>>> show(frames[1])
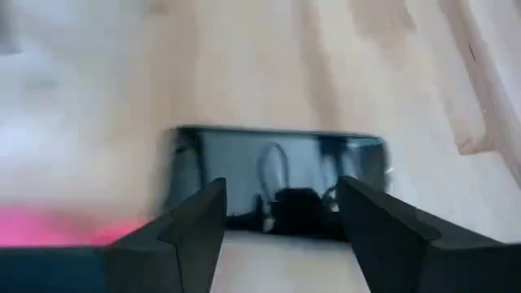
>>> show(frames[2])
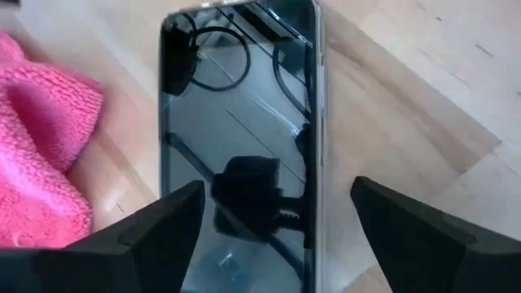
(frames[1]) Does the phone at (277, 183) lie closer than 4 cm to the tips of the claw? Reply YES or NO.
NO

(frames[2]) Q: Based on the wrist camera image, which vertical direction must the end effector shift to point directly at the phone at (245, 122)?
up

